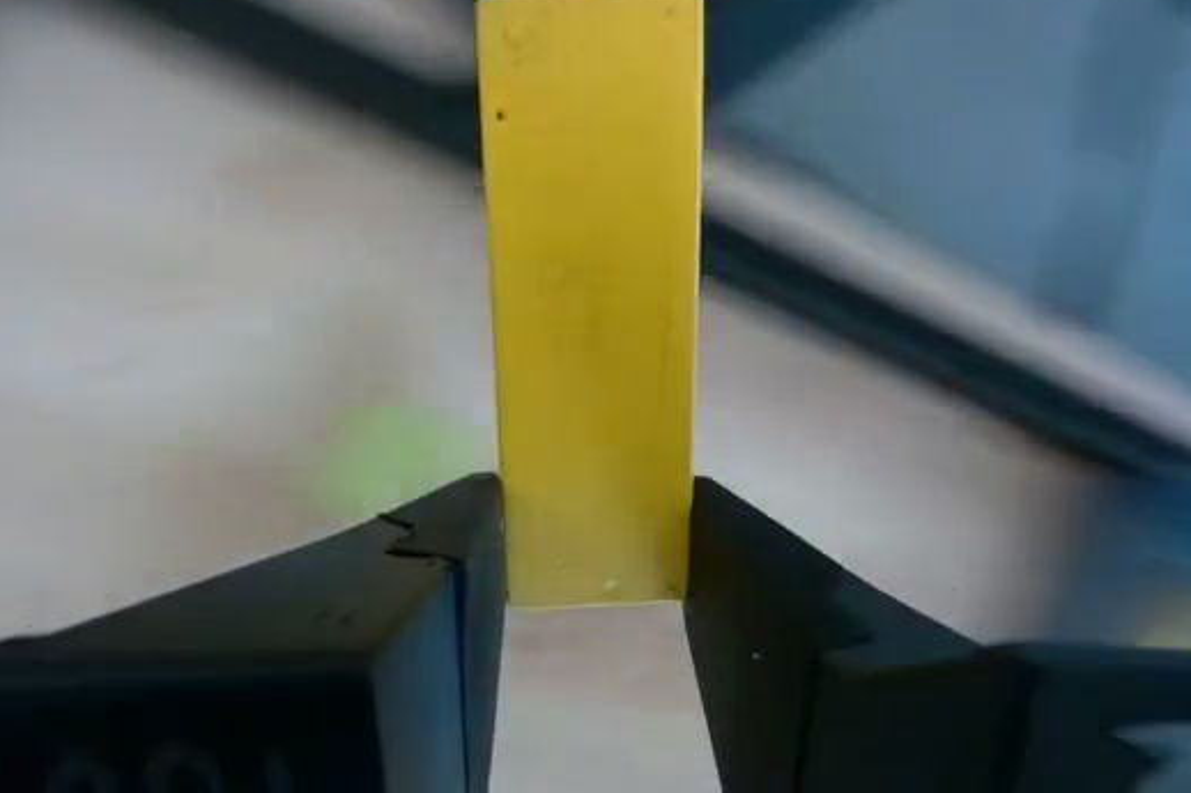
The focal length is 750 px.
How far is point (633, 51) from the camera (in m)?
0.08
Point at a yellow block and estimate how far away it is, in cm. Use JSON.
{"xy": [589, 54], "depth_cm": 8.3}
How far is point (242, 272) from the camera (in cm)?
20.1
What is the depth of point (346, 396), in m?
0.21
